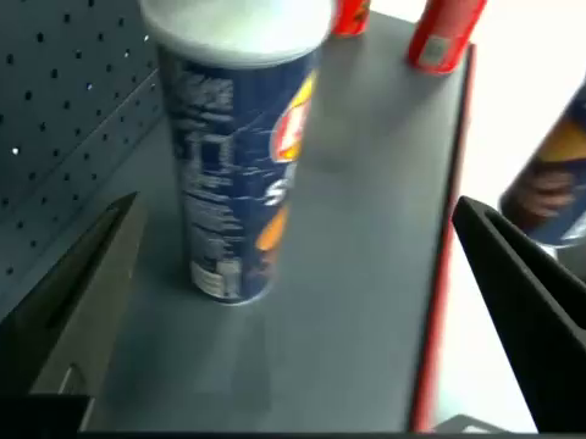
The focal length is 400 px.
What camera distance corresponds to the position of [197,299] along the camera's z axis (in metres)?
0.28

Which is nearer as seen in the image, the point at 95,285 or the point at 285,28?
the point at 95,285

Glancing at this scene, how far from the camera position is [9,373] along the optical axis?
63 millimetres

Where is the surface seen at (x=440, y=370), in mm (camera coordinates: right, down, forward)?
(101, 104, 279)

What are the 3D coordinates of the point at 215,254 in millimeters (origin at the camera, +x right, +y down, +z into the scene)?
(-45, 20, 229)

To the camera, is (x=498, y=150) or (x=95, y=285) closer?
(x=95, y=285)

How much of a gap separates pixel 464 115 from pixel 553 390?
41.6cm

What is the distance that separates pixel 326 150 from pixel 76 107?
0.718 ft

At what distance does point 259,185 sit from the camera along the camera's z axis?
186mm

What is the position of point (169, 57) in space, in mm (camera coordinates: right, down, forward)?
(-44, -57, 139)

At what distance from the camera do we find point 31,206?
270 millimetres

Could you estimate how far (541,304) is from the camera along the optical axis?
0.09m

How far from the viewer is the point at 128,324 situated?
268 mm

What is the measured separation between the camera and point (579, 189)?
30.8 centimetres

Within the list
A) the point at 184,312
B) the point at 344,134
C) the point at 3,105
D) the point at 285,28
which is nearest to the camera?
the point at 285,28

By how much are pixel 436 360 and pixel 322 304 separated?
8.6 centimetres

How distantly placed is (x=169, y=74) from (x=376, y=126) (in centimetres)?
30.9

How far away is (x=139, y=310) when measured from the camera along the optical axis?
0.902 feet

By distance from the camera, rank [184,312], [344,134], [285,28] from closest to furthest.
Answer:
1. [285,28]
2. [184,312]
3. [344,134]

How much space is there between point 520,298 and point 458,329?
0.23m

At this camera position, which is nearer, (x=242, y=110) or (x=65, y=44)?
(x=242, y=110)

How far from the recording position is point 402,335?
28.4 centimetres

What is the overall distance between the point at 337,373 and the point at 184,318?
0.361 feet
